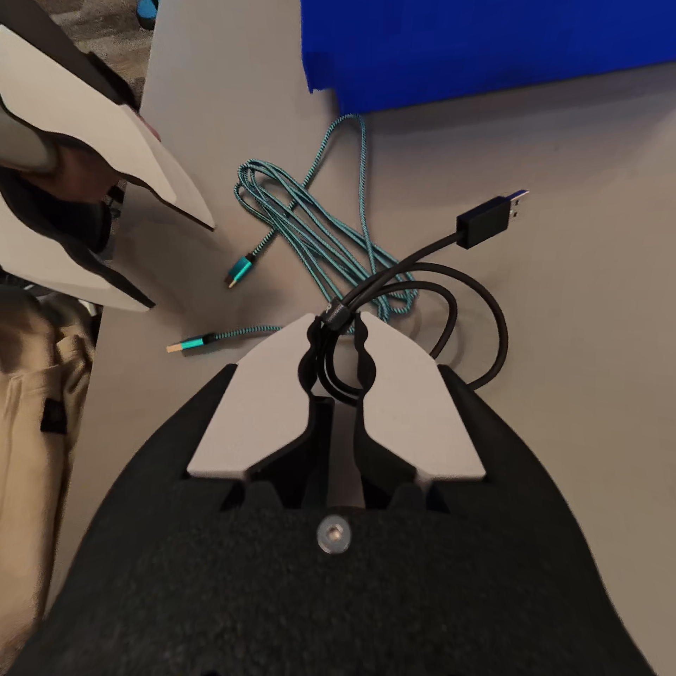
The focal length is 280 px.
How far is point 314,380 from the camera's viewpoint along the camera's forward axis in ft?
0.365

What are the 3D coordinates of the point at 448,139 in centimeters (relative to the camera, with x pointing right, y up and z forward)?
(8.2, 14.7, 21.0)

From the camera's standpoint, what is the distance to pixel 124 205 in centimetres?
24.3

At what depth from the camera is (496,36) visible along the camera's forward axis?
173 millimetres

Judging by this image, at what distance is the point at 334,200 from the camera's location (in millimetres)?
214

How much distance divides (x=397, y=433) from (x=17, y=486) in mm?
395

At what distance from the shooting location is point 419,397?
82 millimetres

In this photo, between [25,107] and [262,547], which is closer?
[262,547]

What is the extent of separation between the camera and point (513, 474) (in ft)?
0.206

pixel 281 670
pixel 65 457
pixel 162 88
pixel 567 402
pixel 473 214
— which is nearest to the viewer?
pixel 281 670

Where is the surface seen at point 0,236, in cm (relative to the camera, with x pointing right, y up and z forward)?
(-14.2, 4.3, 11.9)

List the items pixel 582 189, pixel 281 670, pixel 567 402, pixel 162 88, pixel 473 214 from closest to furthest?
1. pixel 281 670
2. pixel 473 214
3. pixel 567 402
4. pixel 582 189
5. pixel 162 88

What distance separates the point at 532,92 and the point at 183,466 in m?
0.309

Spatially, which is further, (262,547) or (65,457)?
(65,457)

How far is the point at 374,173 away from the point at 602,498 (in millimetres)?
247

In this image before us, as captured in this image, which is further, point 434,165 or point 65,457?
point 65,457

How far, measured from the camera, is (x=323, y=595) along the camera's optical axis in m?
0.042

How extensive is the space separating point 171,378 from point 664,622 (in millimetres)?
306

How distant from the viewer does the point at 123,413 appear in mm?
203

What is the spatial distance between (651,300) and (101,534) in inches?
10.38

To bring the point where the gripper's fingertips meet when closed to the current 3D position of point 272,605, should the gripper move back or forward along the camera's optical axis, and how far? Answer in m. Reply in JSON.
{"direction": "back", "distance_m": 0.102}

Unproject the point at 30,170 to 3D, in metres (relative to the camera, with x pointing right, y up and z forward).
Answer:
(-0.158, 0.086, 0.145)

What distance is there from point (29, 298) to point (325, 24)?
1.562 feet

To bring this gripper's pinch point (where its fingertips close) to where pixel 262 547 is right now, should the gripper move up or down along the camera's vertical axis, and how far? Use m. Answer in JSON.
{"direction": "down", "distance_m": 0.045}

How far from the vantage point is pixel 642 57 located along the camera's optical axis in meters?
0.190

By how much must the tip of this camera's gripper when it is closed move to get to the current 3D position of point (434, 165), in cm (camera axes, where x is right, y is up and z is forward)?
(7.1, 11.7, 6.4)

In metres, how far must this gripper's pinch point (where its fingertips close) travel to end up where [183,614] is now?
0.116
